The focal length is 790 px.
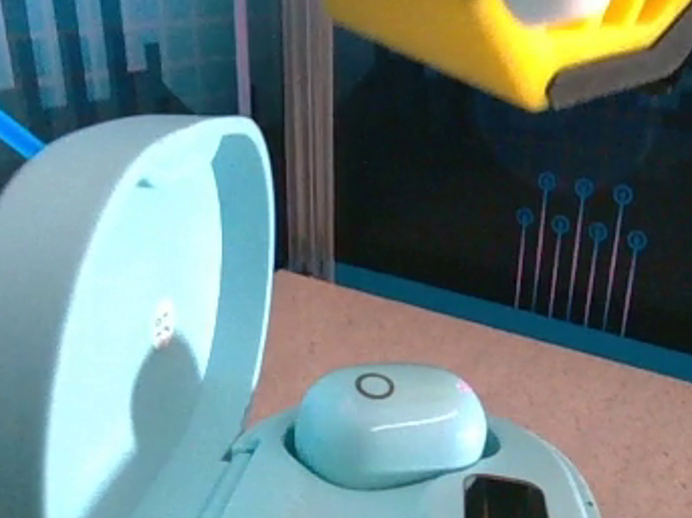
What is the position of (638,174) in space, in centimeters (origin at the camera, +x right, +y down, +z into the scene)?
(25.7, -7.4, 68.1)

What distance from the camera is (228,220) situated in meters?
0.090

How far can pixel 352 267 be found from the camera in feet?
2.978

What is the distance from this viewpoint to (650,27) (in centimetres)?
10.7

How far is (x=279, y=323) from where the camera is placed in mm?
746

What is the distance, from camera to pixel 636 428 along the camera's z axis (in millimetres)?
572

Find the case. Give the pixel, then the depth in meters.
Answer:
[273,500], 0.073 meters

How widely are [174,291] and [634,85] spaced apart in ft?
0.250

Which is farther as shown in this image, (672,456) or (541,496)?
(672,456)

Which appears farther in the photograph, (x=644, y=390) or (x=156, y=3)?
(x=156, y=3)

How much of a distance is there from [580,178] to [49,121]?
0.458 meters

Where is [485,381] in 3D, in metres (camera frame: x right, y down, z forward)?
(0.115, 0.101, 0.639)

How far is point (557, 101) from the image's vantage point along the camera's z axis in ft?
0.335

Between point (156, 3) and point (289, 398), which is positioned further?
point (156, 3)

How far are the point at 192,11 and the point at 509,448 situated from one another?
707 millimetres

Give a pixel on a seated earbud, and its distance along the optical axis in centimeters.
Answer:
[388,420], 8.0 centimeters

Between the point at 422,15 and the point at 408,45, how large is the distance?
0.037 feet

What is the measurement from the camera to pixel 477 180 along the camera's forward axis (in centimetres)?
77.9

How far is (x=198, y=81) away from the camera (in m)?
0.753
